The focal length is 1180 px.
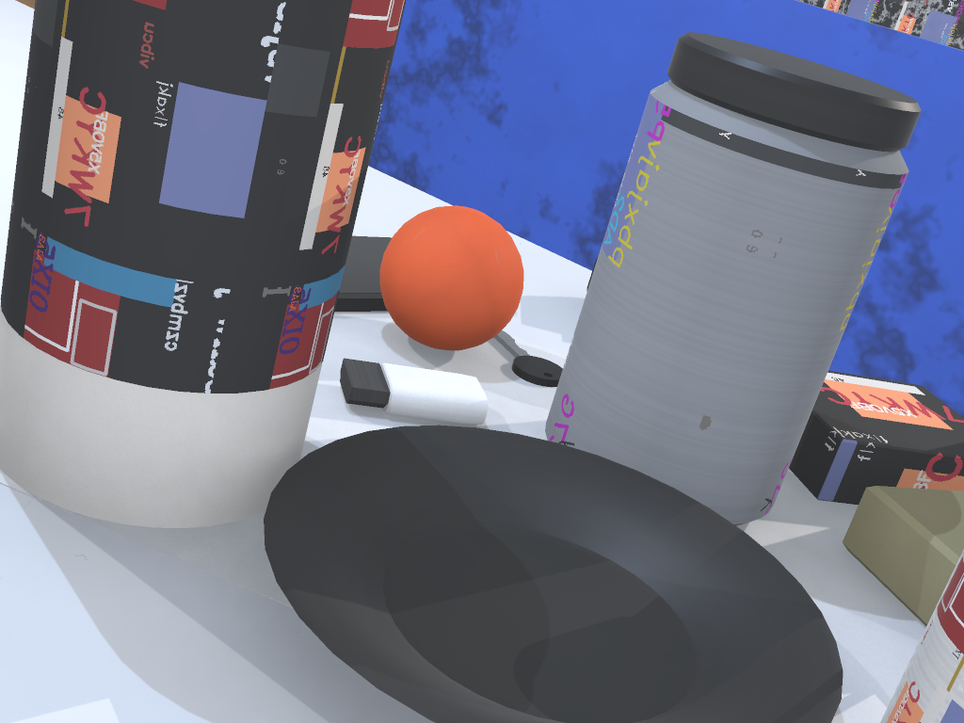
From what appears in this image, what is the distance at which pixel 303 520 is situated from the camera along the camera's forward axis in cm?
30.1

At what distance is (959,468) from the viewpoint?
44.3 cm

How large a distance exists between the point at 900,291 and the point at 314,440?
1.961 feet

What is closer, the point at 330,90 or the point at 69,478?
the point at 330,90

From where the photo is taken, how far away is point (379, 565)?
1.018 ft

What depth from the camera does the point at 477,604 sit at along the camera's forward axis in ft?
1.007

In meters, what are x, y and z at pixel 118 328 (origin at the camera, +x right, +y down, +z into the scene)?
(-0.088, -0.008, 0.285)

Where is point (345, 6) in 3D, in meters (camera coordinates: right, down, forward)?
(-0.031, -0.081, 0.270)

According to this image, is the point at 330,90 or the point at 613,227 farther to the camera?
the point at 613,227

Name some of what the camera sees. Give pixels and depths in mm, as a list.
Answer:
- plate (540, 586): 323 mm
- key (530, 364): 474 mm

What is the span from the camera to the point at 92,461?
0.299 m

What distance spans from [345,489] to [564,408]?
0.324ft

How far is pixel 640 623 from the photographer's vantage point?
1.047 ft

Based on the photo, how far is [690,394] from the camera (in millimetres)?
363

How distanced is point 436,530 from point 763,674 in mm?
97

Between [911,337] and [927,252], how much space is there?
6.2 cm

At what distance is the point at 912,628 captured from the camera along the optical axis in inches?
14.36

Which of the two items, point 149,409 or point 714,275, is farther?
point 714,275
